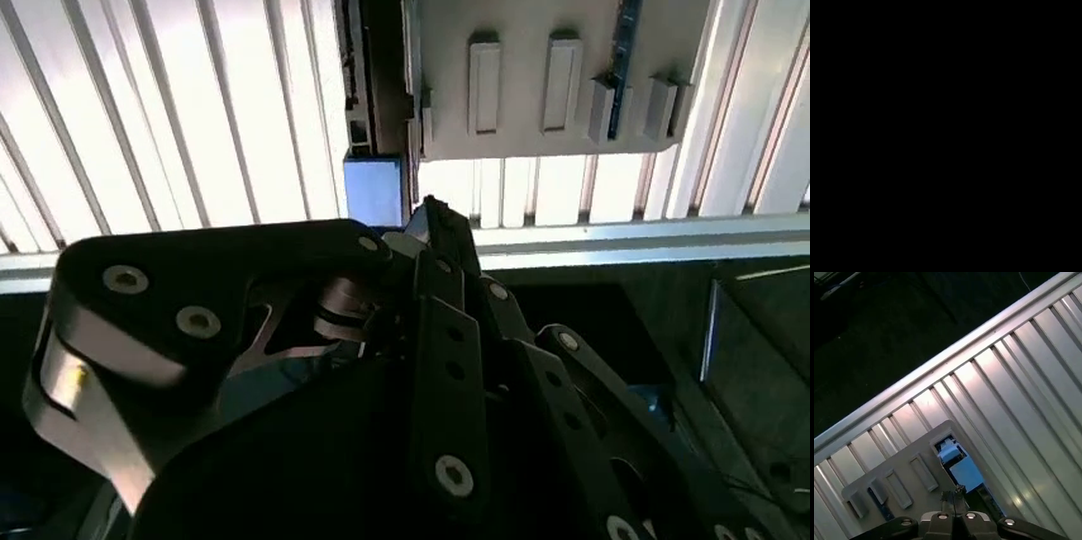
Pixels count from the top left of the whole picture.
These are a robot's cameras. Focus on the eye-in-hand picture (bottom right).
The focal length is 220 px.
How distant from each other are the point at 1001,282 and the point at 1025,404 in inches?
43.42

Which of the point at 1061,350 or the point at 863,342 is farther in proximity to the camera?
the point at 863,342

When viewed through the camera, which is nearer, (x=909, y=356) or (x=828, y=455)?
(x=828, y=455)

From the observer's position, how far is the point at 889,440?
1.134 ft

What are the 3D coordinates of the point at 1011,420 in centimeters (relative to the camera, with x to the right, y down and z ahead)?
(10.2, 2.4, 35.7)

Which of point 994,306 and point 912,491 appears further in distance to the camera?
point 994,306

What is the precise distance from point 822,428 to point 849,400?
0.672 ft

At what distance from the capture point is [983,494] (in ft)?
0.646

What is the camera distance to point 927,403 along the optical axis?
0.353m

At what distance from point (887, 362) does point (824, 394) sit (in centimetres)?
37.3

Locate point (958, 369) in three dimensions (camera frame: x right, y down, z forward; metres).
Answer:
(0.016, -0.059, 0.359)

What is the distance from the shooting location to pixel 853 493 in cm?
32.0

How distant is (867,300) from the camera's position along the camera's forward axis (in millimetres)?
1175

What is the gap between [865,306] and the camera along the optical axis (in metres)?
1.172

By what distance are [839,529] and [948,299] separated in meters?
1.161

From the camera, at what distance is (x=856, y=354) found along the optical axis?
1152 mm

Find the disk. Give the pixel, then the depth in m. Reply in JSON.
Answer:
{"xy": [957, 463], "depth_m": 0.194}

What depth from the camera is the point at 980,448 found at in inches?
13.81
